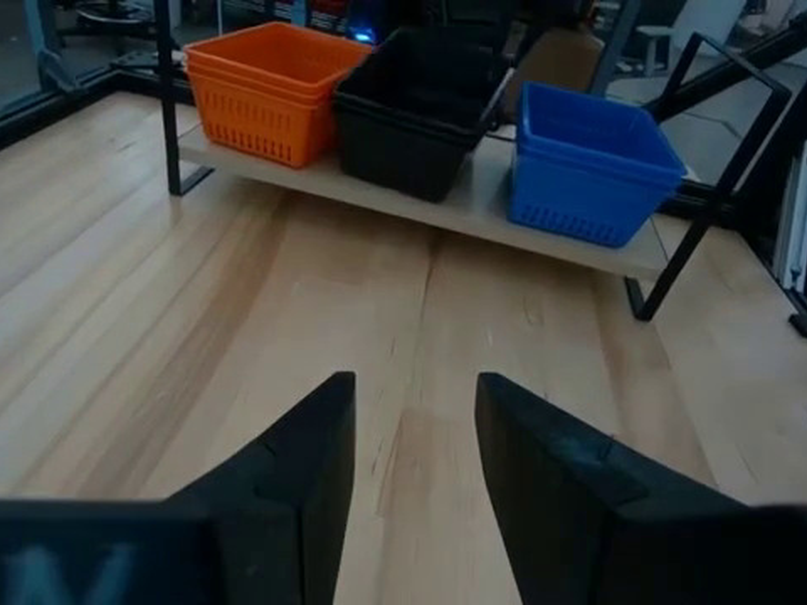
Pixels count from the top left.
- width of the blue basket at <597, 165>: 11.3 cm
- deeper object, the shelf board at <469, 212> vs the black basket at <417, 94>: the black basket
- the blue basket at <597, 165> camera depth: 37.6 cm
